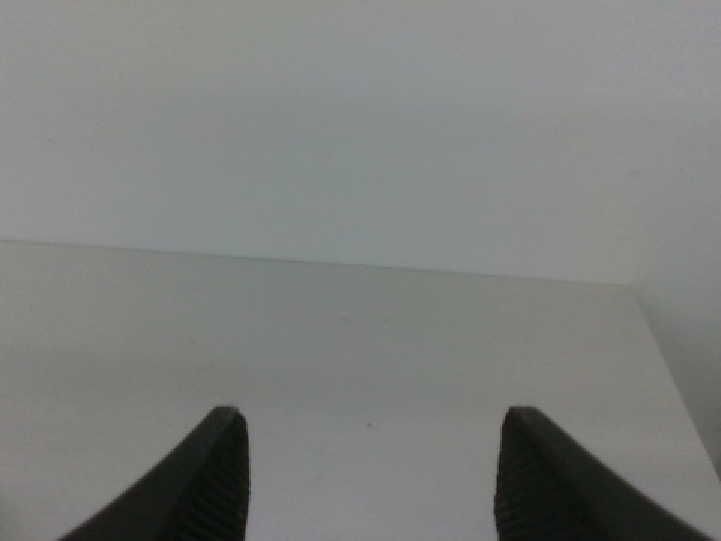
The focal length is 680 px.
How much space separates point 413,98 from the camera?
56.8cm

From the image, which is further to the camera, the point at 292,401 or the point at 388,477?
the point at 292,401

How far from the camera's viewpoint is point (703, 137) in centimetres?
57.5

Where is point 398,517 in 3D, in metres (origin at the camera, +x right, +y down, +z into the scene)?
(0.023, 0.146, 0.404)

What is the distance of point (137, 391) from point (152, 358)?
39mm

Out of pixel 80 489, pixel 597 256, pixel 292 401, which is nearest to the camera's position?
pixel 80 489

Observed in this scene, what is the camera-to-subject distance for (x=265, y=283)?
62.6cm

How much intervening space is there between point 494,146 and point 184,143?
0.894ft

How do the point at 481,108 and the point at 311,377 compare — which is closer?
the point at 311,377

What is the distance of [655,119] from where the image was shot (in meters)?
0.57

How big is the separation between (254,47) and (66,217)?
255 millimetres

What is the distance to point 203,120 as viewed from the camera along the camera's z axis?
0.59 m

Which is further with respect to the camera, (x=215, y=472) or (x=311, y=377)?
(x=311, y=377)

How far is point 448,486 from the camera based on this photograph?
42.6cm

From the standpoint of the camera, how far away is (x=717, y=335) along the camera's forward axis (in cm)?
66.5

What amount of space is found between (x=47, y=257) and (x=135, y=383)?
23.1cm

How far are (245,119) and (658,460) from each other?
0.41 metres

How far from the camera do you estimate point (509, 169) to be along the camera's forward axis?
596 millimetres

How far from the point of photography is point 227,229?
0.64 metres

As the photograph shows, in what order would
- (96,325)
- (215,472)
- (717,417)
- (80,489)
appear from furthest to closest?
(717,417) > (96,325) > (80,489) > (215,472)

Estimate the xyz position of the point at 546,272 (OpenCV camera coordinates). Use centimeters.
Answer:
(17.3, 0.2, 64.4)

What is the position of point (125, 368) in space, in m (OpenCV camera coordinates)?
(-0.180, 0.076, 0.515)
